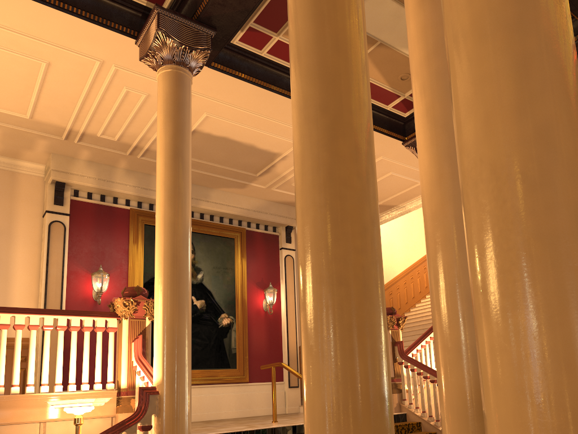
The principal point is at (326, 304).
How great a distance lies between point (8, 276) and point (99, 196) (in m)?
2.12

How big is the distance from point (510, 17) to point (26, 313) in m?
5.29

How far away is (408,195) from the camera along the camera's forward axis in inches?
449

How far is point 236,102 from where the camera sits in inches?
292

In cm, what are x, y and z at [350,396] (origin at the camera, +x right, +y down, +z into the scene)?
(9, 33, 176)

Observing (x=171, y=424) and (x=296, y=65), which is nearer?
(x=296, y=65)

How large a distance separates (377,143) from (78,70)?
485cm

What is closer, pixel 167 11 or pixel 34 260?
pixel 167 11

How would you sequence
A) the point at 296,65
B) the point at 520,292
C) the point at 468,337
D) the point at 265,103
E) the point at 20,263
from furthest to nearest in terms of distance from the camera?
1. the point at 20,263
2. the point at 265,103
3. the point at 468,337
4. the point at 296,65
5. the point at 520,292

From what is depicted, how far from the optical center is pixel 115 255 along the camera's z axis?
30.4 ft

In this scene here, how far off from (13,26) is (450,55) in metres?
6.35

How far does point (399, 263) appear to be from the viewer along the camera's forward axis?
14.6 metres

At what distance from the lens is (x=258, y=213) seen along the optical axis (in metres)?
11.0

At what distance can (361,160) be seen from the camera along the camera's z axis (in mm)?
1959

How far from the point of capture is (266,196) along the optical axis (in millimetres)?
10980

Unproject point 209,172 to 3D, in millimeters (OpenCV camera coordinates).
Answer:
(-2347, -2591, 9611)

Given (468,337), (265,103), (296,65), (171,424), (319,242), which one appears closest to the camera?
(319,242)

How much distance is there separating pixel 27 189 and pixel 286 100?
197 inches

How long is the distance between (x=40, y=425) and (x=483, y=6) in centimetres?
539

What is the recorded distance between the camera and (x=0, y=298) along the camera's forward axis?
27.0ft

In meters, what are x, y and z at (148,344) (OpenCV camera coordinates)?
(-2.09, 0.47, 5.74)

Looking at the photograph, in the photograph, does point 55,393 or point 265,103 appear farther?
point 265,103

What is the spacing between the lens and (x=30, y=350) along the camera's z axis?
5083 millimetres
